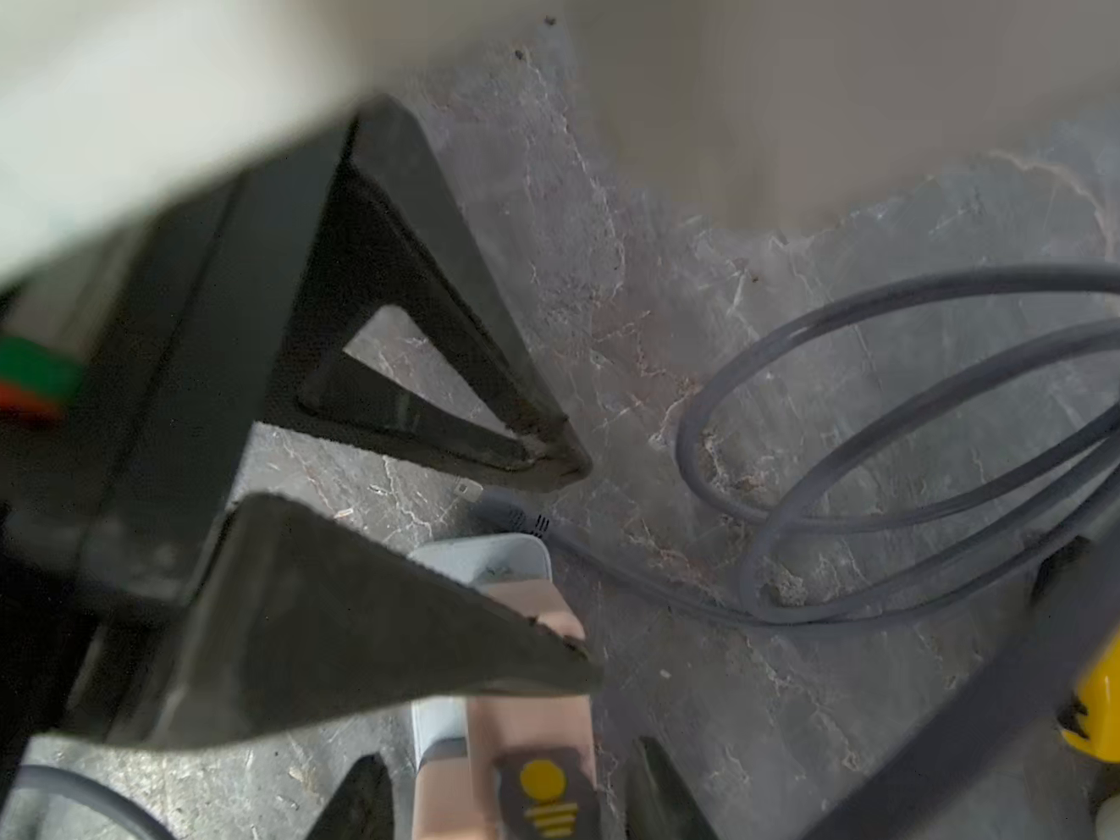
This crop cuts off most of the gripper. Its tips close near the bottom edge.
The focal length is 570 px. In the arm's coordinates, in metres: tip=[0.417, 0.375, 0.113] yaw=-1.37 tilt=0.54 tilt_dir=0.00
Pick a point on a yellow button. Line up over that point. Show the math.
Yellow button: pixel (539, 776)
Going straight down, the gripper lands at: (500, 800)
Gap right in the image ≈ 0.008 m
Gap up in the image ≈ 0.001 m
Image right, in the arm's axes = (cos(yaw), sin(yaw)) = (cos(-1.37), sin(-1.37)) = (0.199, -0.980)
Image up, in the arm's axes = (-sin(yaw), cos(yaw)) = (0.980, 0.199)
Move = gap right · image right + gap up · image up = 0.008 · (0.199, -0.980) + 0.001 · (0.980, 0.199) = (0.003, -0.008) m
Goal = tip + move = (0.417, 0.375) + (0.003, -0.008) = (0.420, 0.367) m
Distance to move = √(0.003² + (-0.008)²) = 0.009 m
Lined up to begin with (within 0.02 m)? 0.009 < 0.02, so yes
